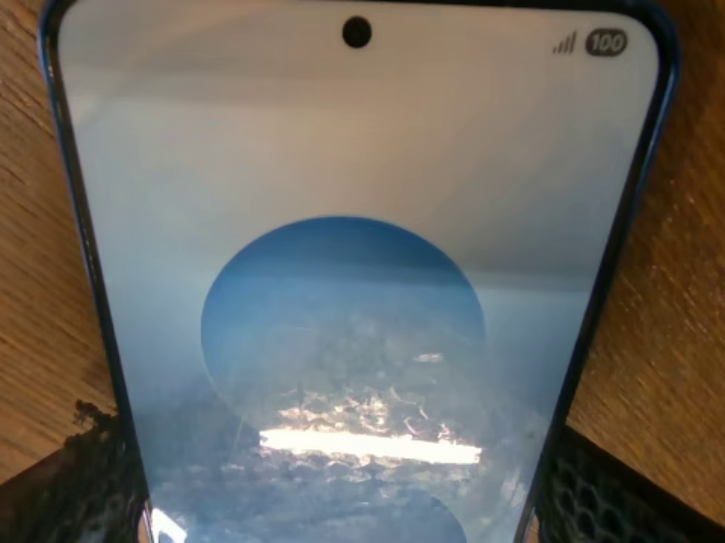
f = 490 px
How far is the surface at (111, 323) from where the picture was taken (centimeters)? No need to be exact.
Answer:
Roughly 7 cm.
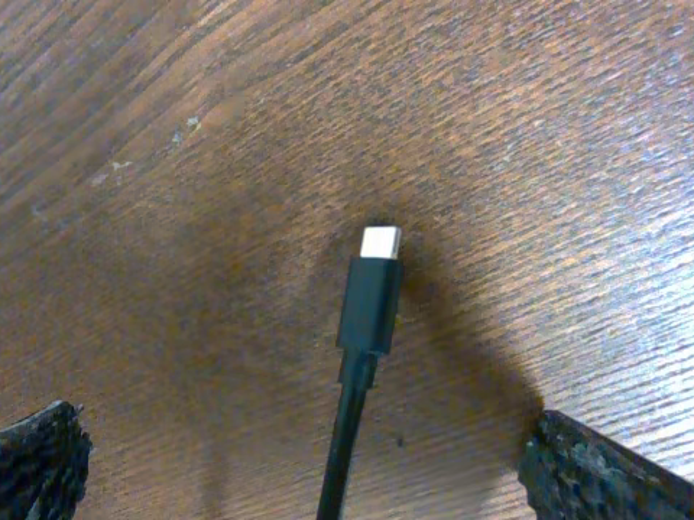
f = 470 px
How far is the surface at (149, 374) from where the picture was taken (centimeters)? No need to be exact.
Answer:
Roughly 12 cm.
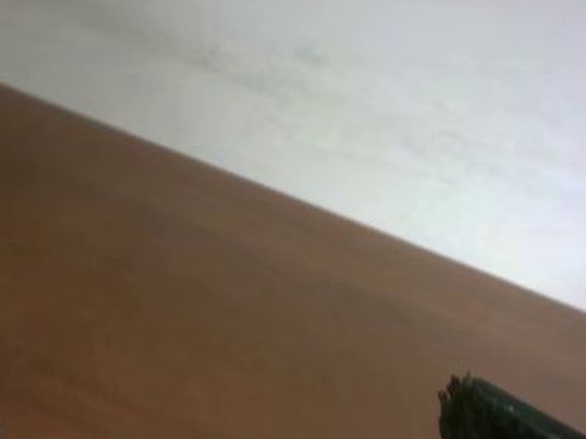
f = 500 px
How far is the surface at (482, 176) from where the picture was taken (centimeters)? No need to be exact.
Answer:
Roughly 61 cm.
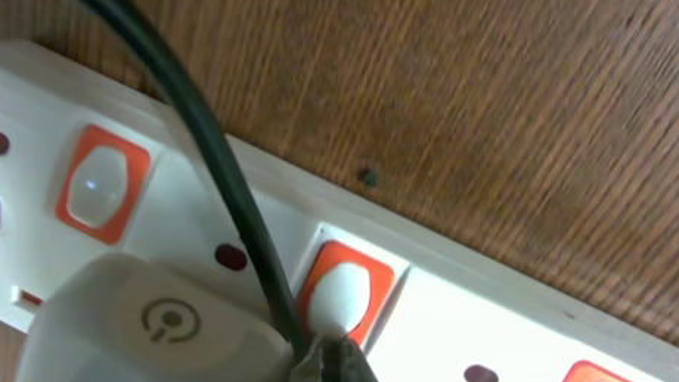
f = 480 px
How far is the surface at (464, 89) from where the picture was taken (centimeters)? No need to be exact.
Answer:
Roughly 10 cm.
